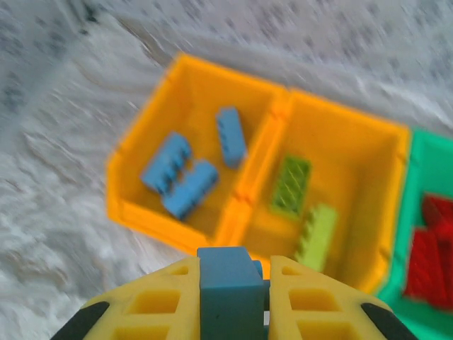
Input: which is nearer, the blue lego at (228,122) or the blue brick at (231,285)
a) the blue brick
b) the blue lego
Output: a
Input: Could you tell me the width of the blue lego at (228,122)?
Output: 2.5 cm
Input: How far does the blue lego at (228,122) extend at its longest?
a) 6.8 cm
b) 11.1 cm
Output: a
